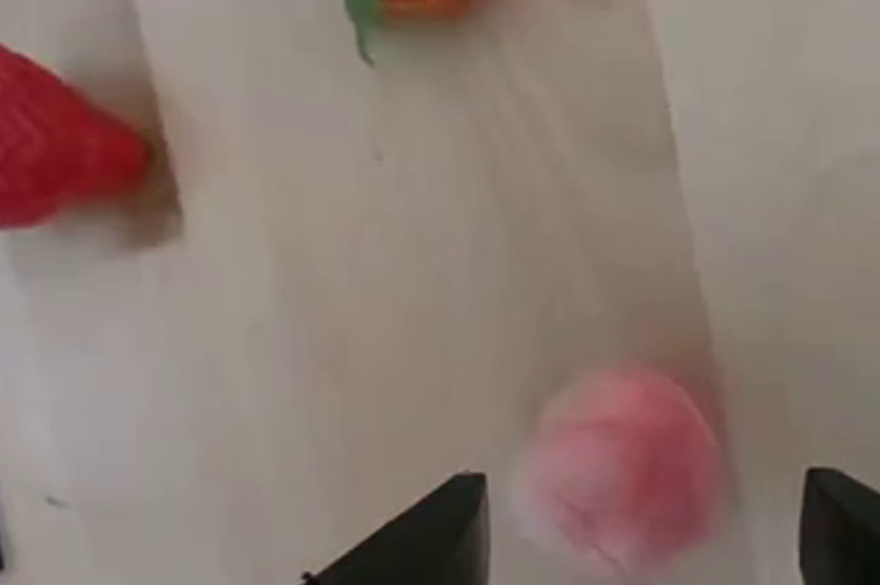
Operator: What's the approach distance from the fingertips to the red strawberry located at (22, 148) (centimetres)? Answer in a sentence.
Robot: Looking down the gripper's axis, the fingertips are behind the red strawberry located at (22, 148) by 5.5 cm.
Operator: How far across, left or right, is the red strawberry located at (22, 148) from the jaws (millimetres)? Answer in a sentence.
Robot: Lining my fingers up with the red strawberry located at (22, 148) takes a sideways move of 103 mm to the left.
